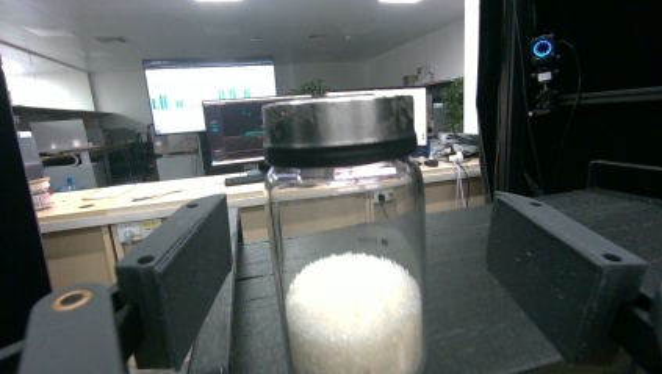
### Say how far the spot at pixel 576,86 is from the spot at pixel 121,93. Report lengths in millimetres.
Best guess: 5236 mm.

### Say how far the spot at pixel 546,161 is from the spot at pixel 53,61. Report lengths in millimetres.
Best guess: 5042 mm.

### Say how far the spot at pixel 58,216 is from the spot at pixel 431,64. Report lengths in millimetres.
Best guess: 4371 mm.

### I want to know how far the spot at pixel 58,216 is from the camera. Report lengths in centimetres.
That's 120.3 cm.

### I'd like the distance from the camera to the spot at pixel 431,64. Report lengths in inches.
Somewhere near 176.8 in.

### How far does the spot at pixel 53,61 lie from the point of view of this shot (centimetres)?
Somewhere near 392.7 cm.

